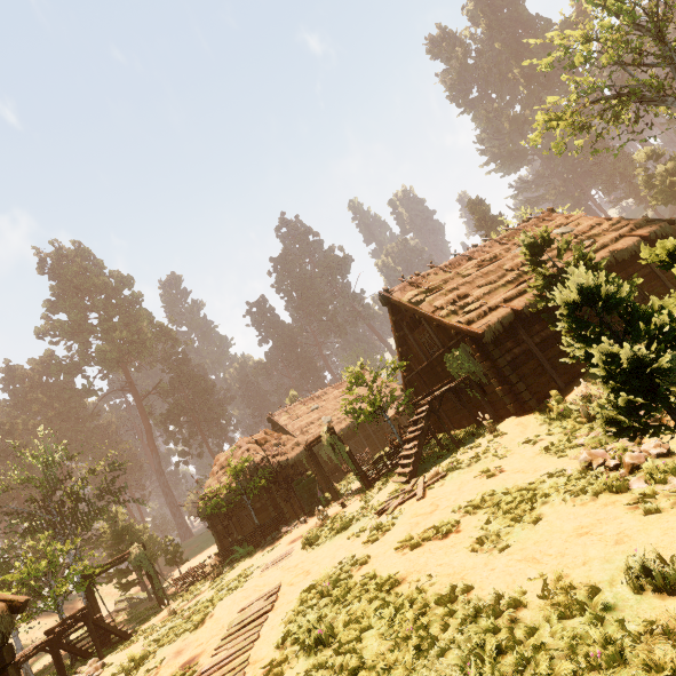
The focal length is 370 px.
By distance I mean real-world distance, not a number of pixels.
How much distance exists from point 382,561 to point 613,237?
1793cm

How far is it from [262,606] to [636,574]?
8.90m

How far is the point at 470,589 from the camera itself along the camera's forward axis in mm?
5591

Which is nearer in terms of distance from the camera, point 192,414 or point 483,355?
point 483,355

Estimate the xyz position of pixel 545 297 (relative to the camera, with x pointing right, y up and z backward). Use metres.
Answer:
(7.58, 1.43, -13.40)

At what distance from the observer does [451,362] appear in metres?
16.4

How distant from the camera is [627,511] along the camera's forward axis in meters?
5.85

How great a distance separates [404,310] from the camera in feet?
58.7

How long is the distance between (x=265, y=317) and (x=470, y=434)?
2649 inches

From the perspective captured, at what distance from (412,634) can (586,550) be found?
2864 millimetres

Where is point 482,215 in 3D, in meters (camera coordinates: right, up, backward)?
(21.38, 17.98, -54.72)

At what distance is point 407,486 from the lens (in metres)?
12.4

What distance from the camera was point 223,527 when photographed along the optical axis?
22.5m

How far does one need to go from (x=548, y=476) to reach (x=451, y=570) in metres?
3.62

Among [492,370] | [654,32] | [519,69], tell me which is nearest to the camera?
[492,370]

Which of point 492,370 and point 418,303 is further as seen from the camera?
point 418,303

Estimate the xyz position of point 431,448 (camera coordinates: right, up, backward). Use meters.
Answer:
(4.51, -5.37, -17.39)

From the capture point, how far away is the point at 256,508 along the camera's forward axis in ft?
76.9

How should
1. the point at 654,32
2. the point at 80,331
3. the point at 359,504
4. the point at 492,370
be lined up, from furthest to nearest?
the point at 80,331, the point at 654,32, the point at 359,504, the point at 492,370

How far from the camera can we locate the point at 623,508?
19.6ft

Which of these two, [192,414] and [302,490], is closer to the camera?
[302,490]

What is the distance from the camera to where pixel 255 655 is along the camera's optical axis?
7.17 m

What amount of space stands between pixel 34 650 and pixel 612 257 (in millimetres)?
26292
